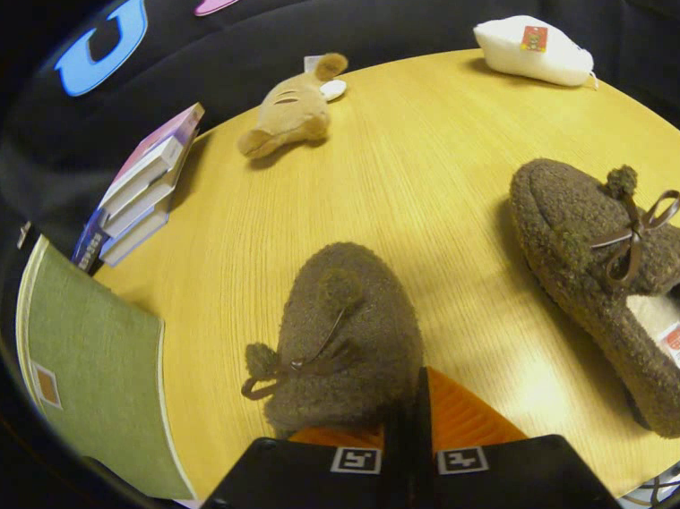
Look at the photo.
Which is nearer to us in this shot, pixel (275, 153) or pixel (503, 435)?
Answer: Pixel (503, 435) is the nearer one.
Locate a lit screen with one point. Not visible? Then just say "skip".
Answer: skip
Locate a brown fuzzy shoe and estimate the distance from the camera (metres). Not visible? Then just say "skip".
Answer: (342, 337), 0.124 meters
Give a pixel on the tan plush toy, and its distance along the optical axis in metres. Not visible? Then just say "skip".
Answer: (288, 113), 0.322 meters
